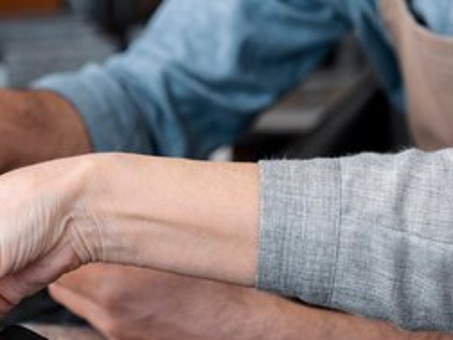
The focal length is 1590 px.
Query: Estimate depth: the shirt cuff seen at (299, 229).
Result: 858 mm.
